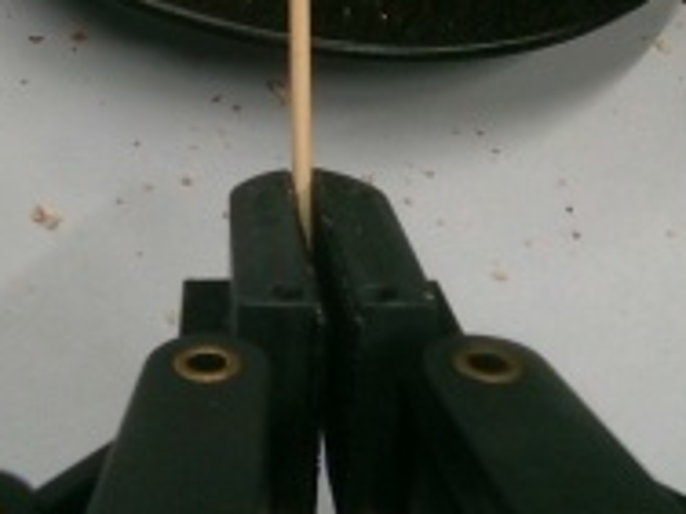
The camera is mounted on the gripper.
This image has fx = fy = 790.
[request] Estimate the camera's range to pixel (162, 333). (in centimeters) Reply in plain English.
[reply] Pixel (162, 333) is at a depth of 13.6 cm.
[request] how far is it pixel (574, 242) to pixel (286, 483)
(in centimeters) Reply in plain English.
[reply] The distance from pixel (574, 242) to pixel (286, 483) is 10.3 cm.
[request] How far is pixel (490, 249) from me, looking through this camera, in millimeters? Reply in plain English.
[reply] Looking through the camera, pixel (490, 249) is about 162 mm away.
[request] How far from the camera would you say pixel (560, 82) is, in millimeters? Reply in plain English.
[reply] Pixel (560, 82) lies at roughly 190 mm from the camera.
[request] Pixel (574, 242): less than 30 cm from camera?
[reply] Yes.
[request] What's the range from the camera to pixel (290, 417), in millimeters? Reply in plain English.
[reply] Relative to the camera, pixel (290, 417) sits at a depth of 81 mm.
